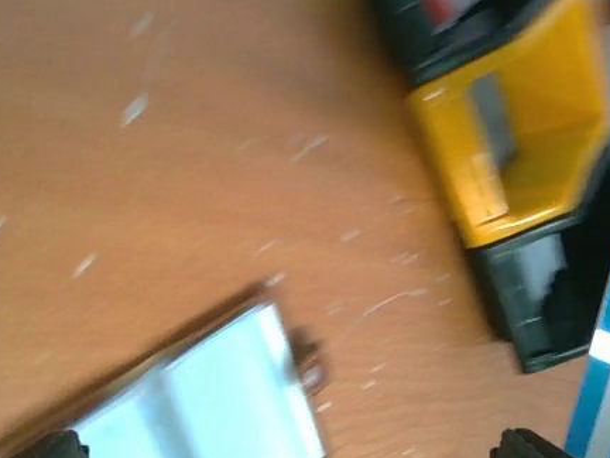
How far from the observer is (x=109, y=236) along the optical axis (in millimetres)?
224

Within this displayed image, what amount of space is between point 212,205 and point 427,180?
7.70 inches

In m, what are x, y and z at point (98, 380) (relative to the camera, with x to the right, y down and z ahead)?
(-0.083, 0.061, 0.214)

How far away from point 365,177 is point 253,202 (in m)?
0.10

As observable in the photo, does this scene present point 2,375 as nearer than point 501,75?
Yes

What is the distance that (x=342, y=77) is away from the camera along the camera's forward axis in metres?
0.35

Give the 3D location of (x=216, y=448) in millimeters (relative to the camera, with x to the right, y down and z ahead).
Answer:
(-39, 98, 239)

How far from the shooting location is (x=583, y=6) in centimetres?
44.1

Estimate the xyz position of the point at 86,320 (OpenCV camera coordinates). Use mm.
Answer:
(-87, 36, 213)

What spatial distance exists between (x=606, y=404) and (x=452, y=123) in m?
0.24

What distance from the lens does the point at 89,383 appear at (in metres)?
0.21

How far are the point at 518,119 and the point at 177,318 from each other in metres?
0.38

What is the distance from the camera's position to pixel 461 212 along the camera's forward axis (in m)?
0.39

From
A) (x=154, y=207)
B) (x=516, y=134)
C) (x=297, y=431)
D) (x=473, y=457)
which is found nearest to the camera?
(x=154, y=207)

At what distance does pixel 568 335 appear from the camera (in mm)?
436

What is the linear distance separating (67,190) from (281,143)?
12.4 centimetres

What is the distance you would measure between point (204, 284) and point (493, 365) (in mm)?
300

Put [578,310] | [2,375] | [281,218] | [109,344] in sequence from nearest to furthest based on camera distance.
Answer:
[2,375] → [109,344] → [281,218] → [578,310]

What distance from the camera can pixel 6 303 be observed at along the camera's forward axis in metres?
0.19

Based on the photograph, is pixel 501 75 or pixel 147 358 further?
pixel 501 75

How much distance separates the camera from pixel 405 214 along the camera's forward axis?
38.3cm

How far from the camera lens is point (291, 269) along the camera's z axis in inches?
11.78
